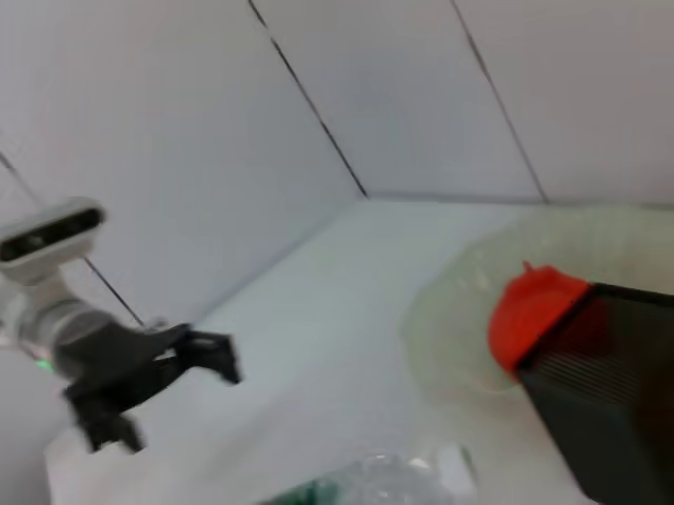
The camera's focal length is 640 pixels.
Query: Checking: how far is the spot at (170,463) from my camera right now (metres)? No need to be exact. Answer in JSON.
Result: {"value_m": 0.68}
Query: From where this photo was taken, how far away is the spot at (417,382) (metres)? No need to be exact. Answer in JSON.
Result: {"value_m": 0.57}
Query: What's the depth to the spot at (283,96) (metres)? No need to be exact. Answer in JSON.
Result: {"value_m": 1.00}
